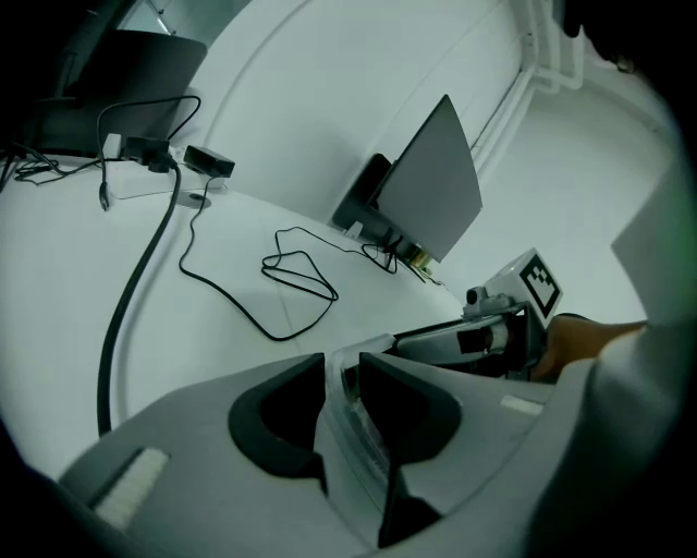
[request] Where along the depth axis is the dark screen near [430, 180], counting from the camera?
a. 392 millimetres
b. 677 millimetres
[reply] a
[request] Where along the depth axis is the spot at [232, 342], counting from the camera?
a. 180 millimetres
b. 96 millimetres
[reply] b
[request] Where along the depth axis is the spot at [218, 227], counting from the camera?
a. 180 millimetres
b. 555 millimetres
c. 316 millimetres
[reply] a
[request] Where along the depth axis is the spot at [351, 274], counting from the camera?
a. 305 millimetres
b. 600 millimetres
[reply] a
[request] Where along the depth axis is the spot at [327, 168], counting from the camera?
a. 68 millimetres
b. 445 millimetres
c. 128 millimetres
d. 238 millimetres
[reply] b
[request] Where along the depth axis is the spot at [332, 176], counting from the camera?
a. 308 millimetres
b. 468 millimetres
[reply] b
